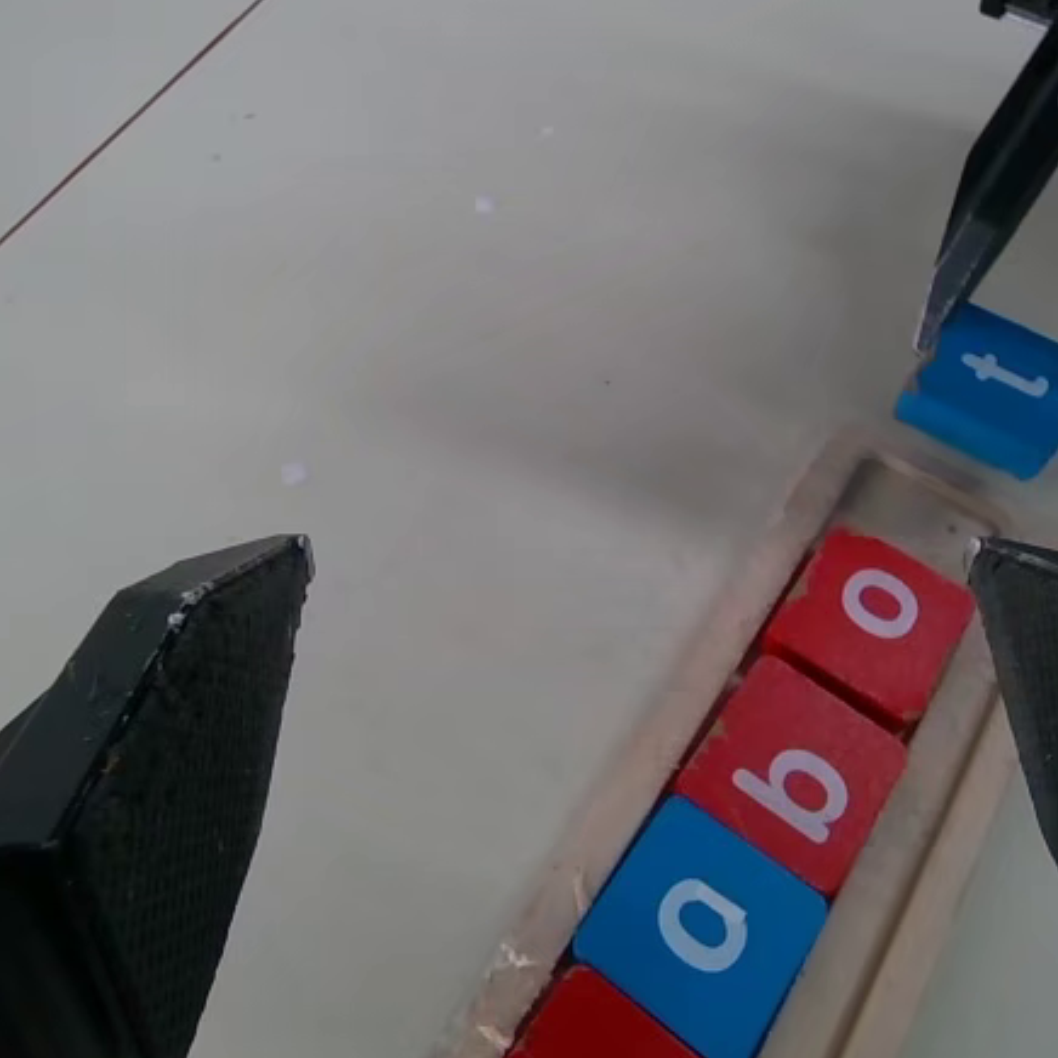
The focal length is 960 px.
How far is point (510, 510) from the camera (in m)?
0.20
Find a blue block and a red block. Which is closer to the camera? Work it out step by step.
Blue block: pixel (702, 928), depth ≈ 15.0 cm
Red block: pixel (874, 619), depth ≈ 17.8 cm
Compare the depths: 15.0 < 17.8
Answer: blue block
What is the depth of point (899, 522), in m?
0.20
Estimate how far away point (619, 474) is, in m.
0.20
